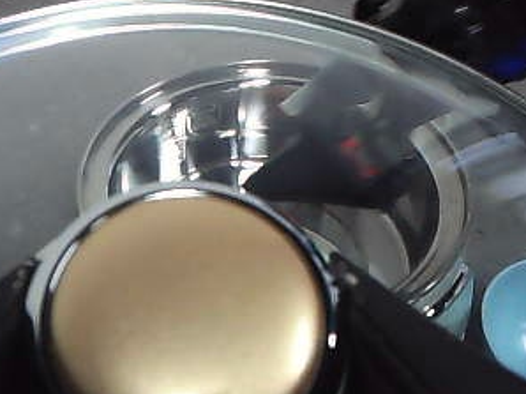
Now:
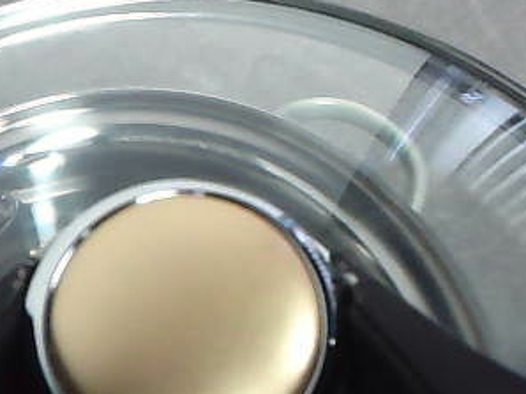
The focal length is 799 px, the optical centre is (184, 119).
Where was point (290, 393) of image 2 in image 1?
moved
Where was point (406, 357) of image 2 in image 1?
on the gripper
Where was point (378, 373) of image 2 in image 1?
on the gripper
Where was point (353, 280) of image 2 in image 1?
on the gripper
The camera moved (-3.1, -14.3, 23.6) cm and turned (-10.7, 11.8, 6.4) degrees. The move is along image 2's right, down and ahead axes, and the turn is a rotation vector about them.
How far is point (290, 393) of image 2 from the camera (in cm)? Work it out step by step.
In image 1: it moved, so can't triangulate
Estimated depth ≈ 9.9 cm
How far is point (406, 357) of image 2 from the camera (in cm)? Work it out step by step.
In image 1: it moves with the camera, so can't triangulate
Estimated depth ≈ 9.7 cm
